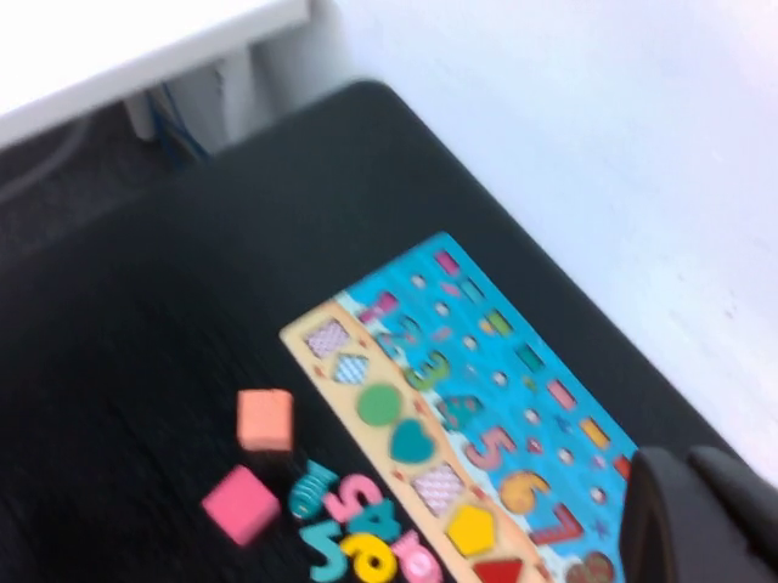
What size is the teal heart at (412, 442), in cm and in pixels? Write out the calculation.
Real size ≈ 3.4 cm
Edge pixels: (412, 419), (412, 463)
Size in pixels = 463 - 419 = 44 px
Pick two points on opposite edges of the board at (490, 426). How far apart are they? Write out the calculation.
Real size ≈ 17.9 cm
Edge pixels: (395, 496), (569, 369)
Size in pixels = sqrt((569 - 395)^2 + (496 - 369)^2) = 215 px
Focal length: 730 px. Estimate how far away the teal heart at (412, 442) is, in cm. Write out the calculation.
Distance = focal length * real size / size in pixels = 730 * 3.4 / 44 = 56.4 cm
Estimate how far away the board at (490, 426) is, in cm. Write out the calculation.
Distance = focal length * real size / size in pixels = 730 * 17.9 / 215 = 60.8 cm
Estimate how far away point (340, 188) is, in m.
0.679
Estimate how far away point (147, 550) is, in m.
0.524
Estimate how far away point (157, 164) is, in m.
1.699
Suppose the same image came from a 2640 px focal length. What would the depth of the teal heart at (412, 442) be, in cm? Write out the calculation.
Distance = focal length * real size / size in pixels = 2640 * 3.4 / 44 = 204.0 cm
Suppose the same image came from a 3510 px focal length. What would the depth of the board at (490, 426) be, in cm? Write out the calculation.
Distance = focal length * real size / size in pixels = 3510 * 17.9 / 215 = 292.2 cm
